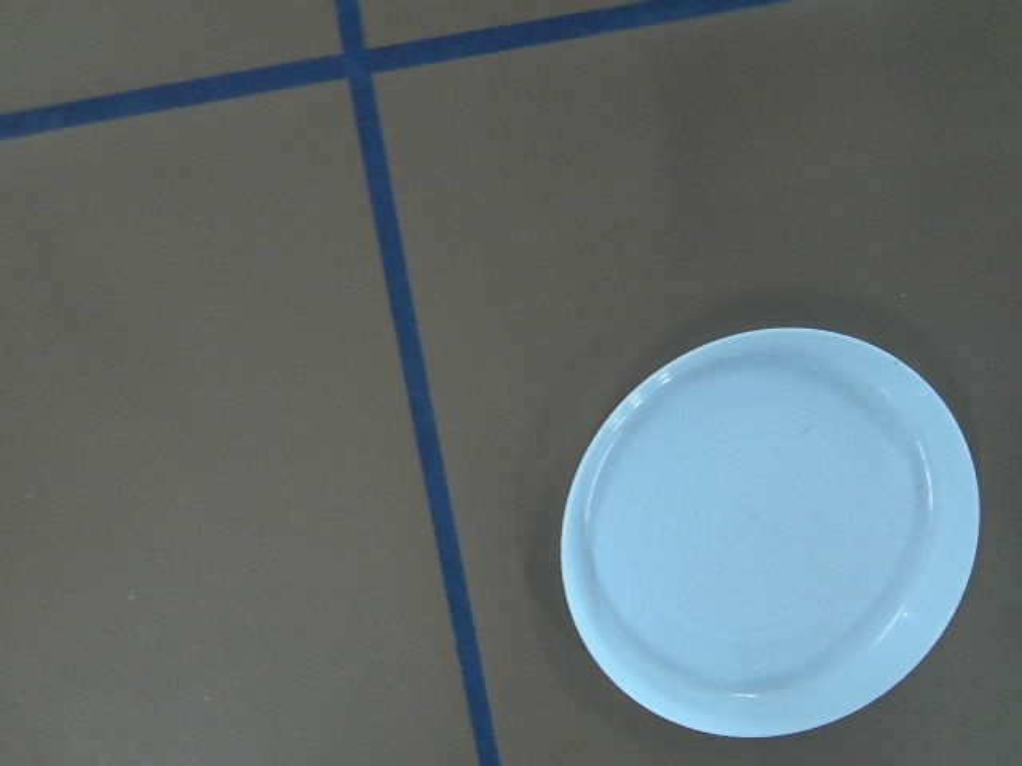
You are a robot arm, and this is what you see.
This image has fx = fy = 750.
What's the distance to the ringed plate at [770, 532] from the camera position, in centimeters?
33.8 cm or so.

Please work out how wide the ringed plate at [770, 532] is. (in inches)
7.5 in or so.

